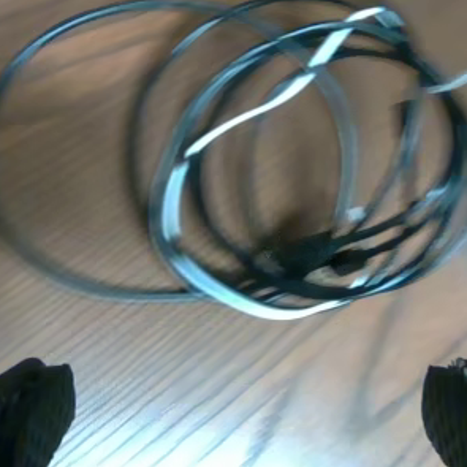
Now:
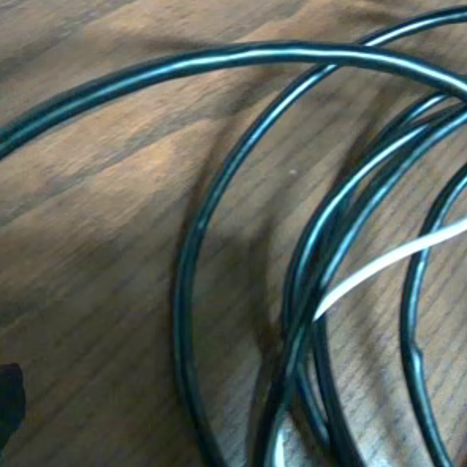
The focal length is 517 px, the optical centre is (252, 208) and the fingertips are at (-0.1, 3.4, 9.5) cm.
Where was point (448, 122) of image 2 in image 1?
[275, 54]
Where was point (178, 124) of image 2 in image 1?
[145, 39]
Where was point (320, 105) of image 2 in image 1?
[223, 39]
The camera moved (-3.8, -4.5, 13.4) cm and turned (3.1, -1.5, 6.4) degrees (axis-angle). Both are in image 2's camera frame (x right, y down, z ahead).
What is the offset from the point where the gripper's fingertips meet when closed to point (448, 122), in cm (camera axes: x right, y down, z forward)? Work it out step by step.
Match in image 1: (275, 54)
Lens distortion: small
Corrected for the turn = (275, 54) rotated by (-3.1, 1.5, -6.4) degrees = (273, 81)
Parallax in x = 273 - 448 = -175 px
Pixels from centre = 273 - 252 = 21 px
Depth = (focal length · move right - pixels from centre · move ahead) / parallax = (517 · (-3.8) - 21 · 13.4) / (-175) = (-1964.6 - 281.4) / (-175) = -2246 / (-175) = 12.8 cm
Right of the camera = (x - centre x) · depth / focal length = (448 - 252) · 12.8 / 517 = 4.9 cm
Down from the camera = (y - centre y) · depth / focal length = (122 - 208) · 12.8 / 517 = -2.1 cm
Offset = (right, down, depth) - fingertips = (4.9, -2.1, 12.8) - (-0.1, 3.4, 9.5) = (5.0, -5.5, 3.3) cm
Is that point where the fingertips would close? no
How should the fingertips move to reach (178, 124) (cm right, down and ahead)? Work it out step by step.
Match in image 1: (145, 39)
Lens distortion: small
Corrected for the turn = (145, 39) rotated by (-3.1, 1.5, -6.4) degrees = (144, 82)
Parallax in y = 82 - 124 = -42 px
Pixels from centre = 82 - 208 = -126 px
Depth = (focal length · move down - pixels from centre · move ahead) / parallax = (517 · (-4.5) - (-126) · 13.4) / (-42) = (-2326.5 - (-1688.4)) / (-42) = -638.1 / (-42) = 15.2 cm
Right of the camera = (x - centre x) · depth / focal length = (178 - 252) · 15.2 / 517 = -2.2 cm
Down from the camera = (y - centre y) · depth / focal length = (124 - 208) · 15.2 / 517 = -2.5 cm
Offset = (right, down, depth) - fingertips = (-2.2, -2.5, 15.2) - (-0.1, 3.4, 9.5) = (-2.1, -5.9, 5.7) cm
Is that point where the fingertips would close? no
